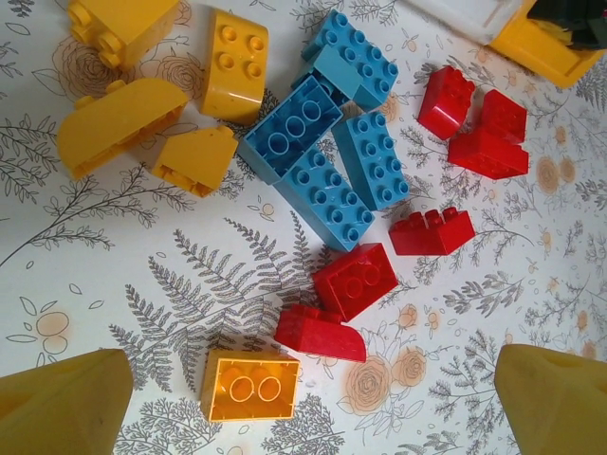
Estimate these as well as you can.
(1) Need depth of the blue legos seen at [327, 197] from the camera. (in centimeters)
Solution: 22.3
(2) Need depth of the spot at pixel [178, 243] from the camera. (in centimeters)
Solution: 20.4
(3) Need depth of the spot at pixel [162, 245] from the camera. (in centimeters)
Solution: 20.0
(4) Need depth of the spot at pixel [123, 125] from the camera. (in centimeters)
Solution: 16.6
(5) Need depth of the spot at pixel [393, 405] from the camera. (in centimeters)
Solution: 26.7
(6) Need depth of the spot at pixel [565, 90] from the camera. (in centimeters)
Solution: 41.0
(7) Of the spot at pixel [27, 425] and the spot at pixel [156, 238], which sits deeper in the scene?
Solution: spot at pixel [156, 238]
